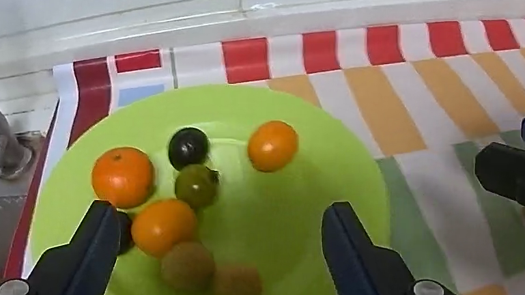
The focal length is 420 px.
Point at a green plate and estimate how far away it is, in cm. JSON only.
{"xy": [265, 219], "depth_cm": 25.2}
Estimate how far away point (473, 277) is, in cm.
20.2
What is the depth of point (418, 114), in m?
0.314
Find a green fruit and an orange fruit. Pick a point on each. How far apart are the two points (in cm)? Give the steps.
Green fruit: pixel (196, 182), depth ~ 25.2 cm
Orange fruit: pixel (124, 170), depth ~ 25.4 cm
Gap in the image plane ~ 4.6 cm
Depth gap = 25.4 - 25.2 = 0.2 cm
Total distance = sqrt(gap in the image plane**2 + depth gap**2) = sqrt(4.6**2 + 0.2**2) = 4.6 cm
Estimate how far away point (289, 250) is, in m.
0.232
